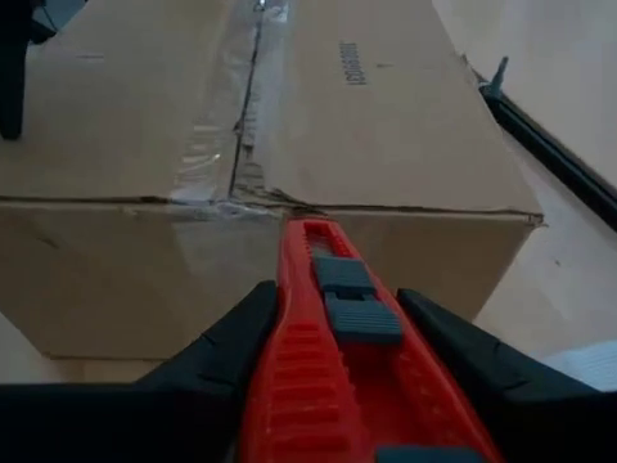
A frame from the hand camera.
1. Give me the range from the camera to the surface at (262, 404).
6.0 centimetres
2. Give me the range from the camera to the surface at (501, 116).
56.2 centimetres
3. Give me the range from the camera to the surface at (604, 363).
32.1 centimetres
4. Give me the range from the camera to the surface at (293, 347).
7.1 centimetres
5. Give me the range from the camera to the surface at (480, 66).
66.8 centimetres
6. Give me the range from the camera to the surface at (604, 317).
35.3 centimetres
